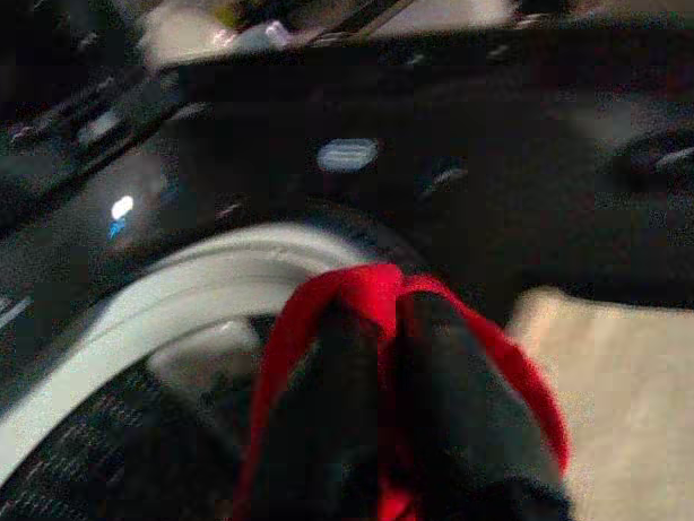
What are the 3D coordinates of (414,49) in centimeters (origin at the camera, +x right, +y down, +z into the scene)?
(4.0, -12.5, 27.3)

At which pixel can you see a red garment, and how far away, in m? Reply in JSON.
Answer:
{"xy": [370, 277], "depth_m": 0.084}

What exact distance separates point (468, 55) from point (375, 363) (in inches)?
9.17

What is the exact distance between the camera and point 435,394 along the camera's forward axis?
0.063 metres

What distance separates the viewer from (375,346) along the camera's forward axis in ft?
0.235

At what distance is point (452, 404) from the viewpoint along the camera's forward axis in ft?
0.202

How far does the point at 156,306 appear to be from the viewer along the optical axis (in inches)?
17.27

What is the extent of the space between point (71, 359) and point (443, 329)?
0.453 metres

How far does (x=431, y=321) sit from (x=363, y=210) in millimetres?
267

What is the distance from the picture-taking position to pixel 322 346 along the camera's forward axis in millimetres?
69

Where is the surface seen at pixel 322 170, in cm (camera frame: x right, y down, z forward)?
(-1.9, -6.9, 35.2)

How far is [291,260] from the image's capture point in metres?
0.362

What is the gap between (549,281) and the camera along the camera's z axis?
218mm

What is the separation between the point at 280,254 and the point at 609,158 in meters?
0.237

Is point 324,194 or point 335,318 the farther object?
point 324,194

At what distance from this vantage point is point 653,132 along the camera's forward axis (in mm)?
199

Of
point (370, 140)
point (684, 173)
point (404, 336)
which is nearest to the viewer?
point (404, 336)
